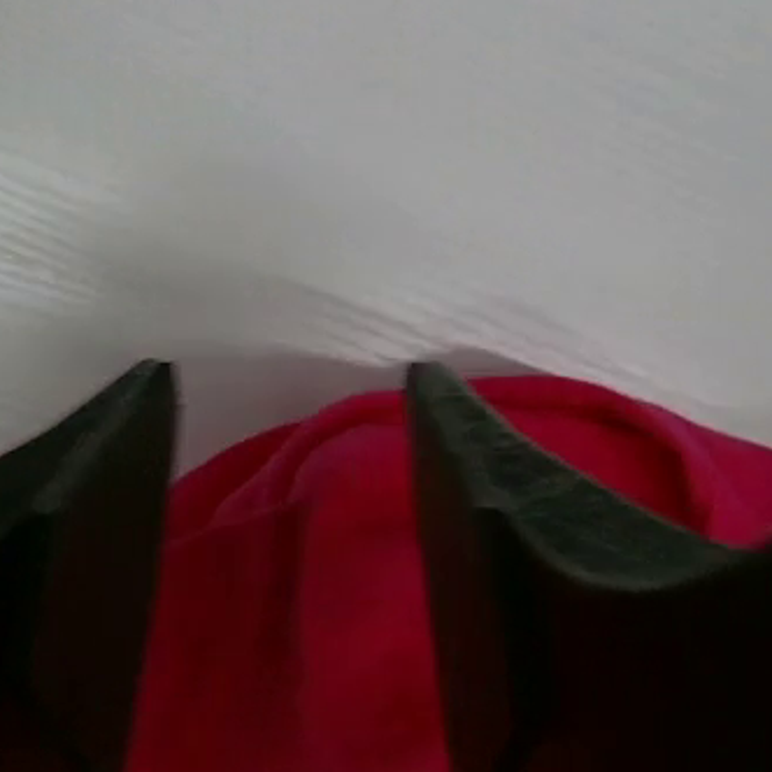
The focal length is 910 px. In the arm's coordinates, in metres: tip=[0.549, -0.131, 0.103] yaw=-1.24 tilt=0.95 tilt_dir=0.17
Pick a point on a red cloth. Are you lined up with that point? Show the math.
Red cloth: at (289, 694)
Spot straight below the gripper: (234, 358)
Error right in the picture ≈ 0.007 m
Error up in the picture ≈ -0.068 m
Picture right, in the arm's axes = (cos(yaw), sin(yaw)) = (cos(-1.24), sin(-1.24)) = (0.325, -0.946)
Picture up, in the arm's axes = (-sin(yaw), cos(yaw)) = (0.946, 0.325)
Move = error right × picture right + error up × picture up = 0.007 × (0.325, -0.946) + (-0.068) × (0.946, 0.325) = (-0.062, -0.029) m
New position = tip + move = (0.549, -0.131) + (-0.062, -0.029) = (0.487, -0.160) m
Distance to move = √((-0.062)² + (-0.029)²) = 0.068 m
Lined up (within 0.02 m)? 0.068 ≥ 0.02, so no
